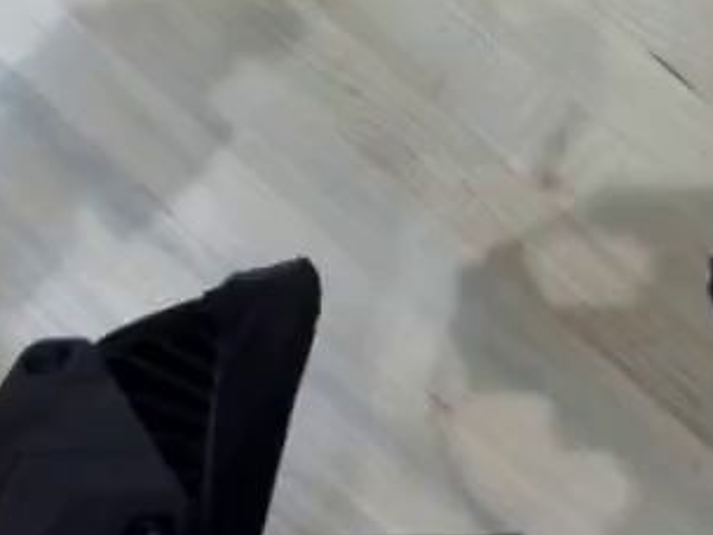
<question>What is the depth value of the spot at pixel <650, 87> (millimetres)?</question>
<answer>about 416 mm</answer>
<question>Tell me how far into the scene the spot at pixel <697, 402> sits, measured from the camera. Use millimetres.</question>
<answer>about 421 mm</answer>
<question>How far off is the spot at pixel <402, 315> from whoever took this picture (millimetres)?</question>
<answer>about 460 mm</answer>
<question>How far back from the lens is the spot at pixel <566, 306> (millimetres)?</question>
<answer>about 436 mm</answer>
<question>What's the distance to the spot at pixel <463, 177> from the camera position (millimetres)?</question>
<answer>about 446 mm</answer>
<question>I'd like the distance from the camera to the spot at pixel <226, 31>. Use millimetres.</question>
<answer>about 474 mm</answer>
